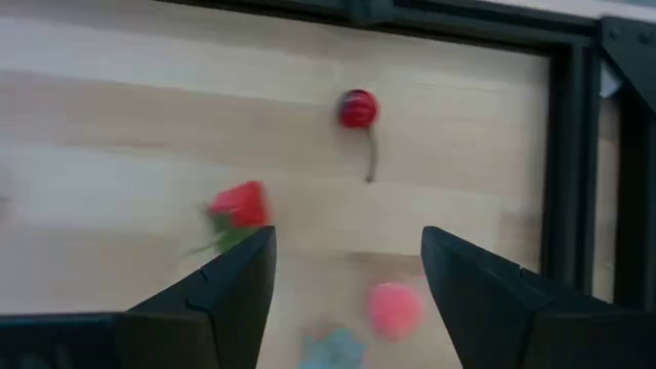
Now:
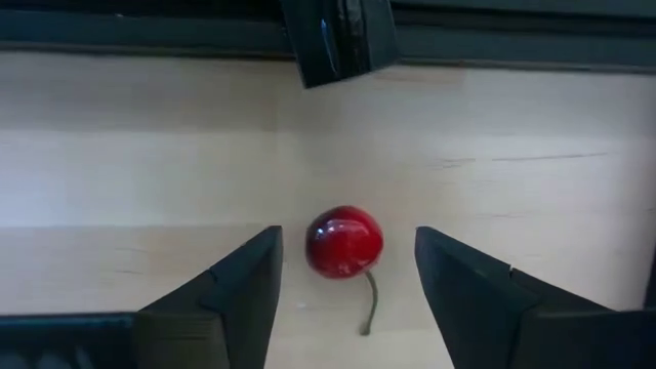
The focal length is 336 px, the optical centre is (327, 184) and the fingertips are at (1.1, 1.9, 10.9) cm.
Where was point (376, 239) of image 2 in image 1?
[376, 109]
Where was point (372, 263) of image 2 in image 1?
[372, 121]
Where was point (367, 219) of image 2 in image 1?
[374, 97]
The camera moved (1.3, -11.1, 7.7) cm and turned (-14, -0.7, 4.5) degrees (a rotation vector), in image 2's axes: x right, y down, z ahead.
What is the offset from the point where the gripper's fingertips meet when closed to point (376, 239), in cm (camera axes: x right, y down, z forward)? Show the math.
In image 1: (376, 109)
Lens distortion: small
With the camera's turn undone = (376, 109) rotated by (14, 0.7, -4.5) degrees = (375, 11)
Shift in y = 11 − 239 = -228 px
Pixels from centre = 11 − 184 = -173 px
Depth = (focal length × move down − pixels from centre × move ahead) / shift = (336 × (-11.1) − (-173) × 7.7) / (-228) = (-3729.6 − (-1332.1)) / (-228) = -2397.5 / (-228) = 10.5 cm
Right of the camera = (x − centre x) × depth / focal length = (376 − 327) × 10.5 / 336 = 1.5 cm
Down from the camera = (y − centre y) × depth / focal length = (239 − 184) × 10.5 / 336 = 1.7 cm
From the fingertips = (right, down, depth) − fingertips = (1.5, 1.7, 10.5) − (1.1, 1.9, 10.9) = (0.4, -0.2, -0.4) cm
Is that point where the fingertips would close? yes
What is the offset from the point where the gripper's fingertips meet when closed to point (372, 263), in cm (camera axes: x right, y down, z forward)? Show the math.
In image 1: (372, 121)
Lens distortion: small
With the camera's turn undone = (372, 121) rotated by (14, 0.7, -4.5) degrees = (371, 26)
Shift in y = 26 − 263 = -237 px
Pixels from centre = 26 − 184 = -158 px
Depth = (focal length × move down − pixels from centre × move ahead) / shift = (336 × (-11.1) − (-158) × 7.7) / (-237) = (-3729.6 − (-1216.6)) / (-237) = -2513 / (-237) = 10.6 cm
Right of the camera = (x − centre x) × depth / focal length = (372 − 327) × 10.6 / 336 = 1.4 cm
Down from the camera = (y − centre y) × depth / focal length = (263 − 184) × 10.6 / 336 = 2.5 cm
From the fingertips = (right, down, depth) − fingertips = (1.4, 2.5, 10.6) − (1.1, 1.9, 10.9) = (0.3, 0.6, -0.3) cm
Is that point where the fingertips would close? yes
